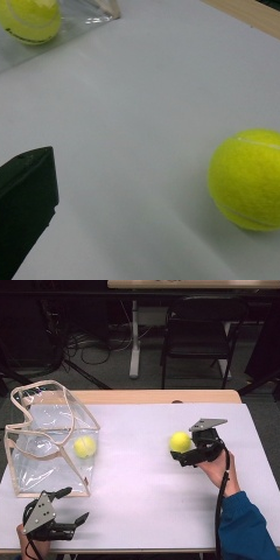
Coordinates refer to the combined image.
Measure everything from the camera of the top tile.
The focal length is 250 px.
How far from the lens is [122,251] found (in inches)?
7.08

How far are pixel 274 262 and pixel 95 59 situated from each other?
261 mm

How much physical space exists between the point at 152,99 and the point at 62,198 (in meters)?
0.126

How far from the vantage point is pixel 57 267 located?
0.177m

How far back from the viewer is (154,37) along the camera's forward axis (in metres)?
0.314

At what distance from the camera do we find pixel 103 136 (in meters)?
0.235

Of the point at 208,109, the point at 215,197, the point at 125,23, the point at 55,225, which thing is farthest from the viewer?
the point at 125,23

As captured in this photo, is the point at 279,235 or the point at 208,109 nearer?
the point at 279,235

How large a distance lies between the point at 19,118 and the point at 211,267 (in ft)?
0.701

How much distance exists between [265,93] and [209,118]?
7.1cm

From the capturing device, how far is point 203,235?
183 mm

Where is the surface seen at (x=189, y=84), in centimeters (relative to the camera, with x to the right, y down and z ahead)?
(5.3, -5.9, 26.7)

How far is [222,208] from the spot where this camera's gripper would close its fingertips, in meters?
0.073

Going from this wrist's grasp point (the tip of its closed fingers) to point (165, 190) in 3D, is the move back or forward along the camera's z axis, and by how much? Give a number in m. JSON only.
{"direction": "forward", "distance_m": 0.092}

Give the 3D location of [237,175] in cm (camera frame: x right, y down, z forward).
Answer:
(5.7, 2.1, 14.4)

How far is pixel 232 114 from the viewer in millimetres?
243

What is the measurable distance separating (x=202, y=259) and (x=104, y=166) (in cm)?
10.5

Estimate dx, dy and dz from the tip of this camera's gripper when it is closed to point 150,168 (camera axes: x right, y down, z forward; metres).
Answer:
(-0.008, 0.018, 0.103)

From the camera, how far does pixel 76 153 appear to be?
22.7 cm

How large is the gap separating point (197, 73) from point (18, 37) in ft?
0.664

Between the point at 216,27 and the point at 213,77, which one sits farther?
the point at 216,27

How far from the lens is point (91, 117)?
249mm

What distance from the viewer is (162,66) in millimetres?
285

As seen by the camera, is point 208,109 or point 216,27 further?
point 216,27

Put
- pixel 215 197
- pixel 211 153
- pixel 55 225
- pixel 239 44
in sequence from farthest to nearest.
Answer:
pixel 239 44
pixel 211 153
pixel 55 225
pixel 215 197

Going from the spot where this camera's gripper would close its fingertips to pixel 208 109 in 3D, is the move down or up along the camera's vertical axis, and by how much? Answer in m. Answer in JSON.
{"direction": "up", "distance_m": 0.037}

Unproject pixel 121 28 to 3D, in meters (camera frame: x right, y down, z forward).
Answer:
(-0.023, -0.144, 0.328)
